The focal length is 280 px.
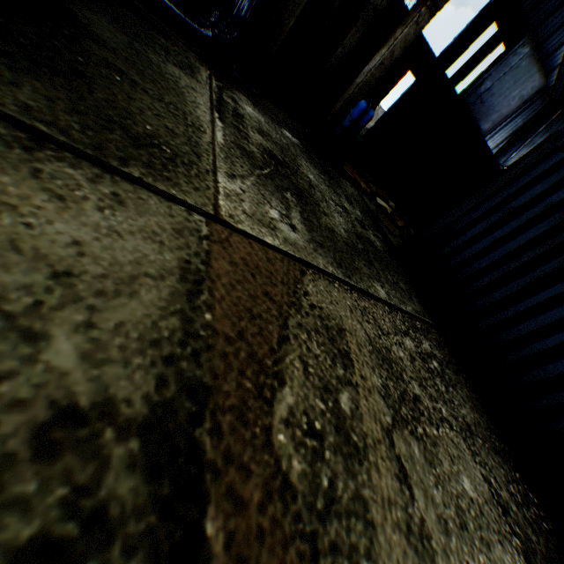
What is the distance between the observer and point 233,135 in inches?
143

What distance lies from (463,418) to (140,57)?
538cm

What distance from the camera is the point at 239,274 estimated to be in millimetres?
2025

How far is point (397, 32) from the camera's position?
5.77 meters

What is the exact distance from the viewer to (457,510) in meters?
2.08

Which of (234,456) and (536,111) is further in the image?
(536,111)

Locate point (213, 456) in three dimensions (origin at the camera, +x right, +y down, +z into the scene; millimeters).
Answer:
(-289, 739, 1191)

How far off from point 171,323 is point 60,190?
2.96ft

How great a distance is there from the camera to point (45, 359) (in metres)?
1.01

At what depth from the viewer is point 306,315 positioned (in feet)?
7.50

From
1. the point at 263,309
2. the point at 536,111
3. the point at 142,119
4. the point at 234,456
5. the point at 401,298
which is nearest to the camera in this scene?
the point at 234,456

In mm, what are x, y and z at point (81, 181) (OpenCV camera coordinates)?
(-1129, -568, 1588)

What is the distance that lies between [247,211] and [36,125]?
4.99 ft

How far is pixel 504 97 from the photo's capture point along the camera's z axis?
20.0 meters

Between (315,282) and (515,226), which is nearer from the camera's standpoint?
(315,282)

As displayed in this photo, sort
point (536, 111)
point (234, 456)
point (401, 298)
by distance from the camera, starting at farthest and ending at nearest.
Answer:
point (536, 111) > point (401, 298) > point (234, 456)

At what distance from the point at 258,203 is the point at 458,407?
3219mm

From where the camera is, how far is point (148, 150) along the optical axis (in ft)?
7.18

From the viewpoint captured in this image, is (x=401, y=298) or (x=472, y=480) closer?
(x=472, y=480)

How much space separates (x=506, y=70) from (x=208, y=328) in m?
26.9

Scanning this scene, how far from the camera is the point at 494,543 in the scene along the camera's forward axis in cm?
215

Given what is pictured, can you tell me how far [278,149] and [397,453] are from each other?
14.4ft

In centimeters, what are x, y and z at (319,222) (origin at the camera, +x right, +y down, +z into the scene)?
(51, -81, 383)
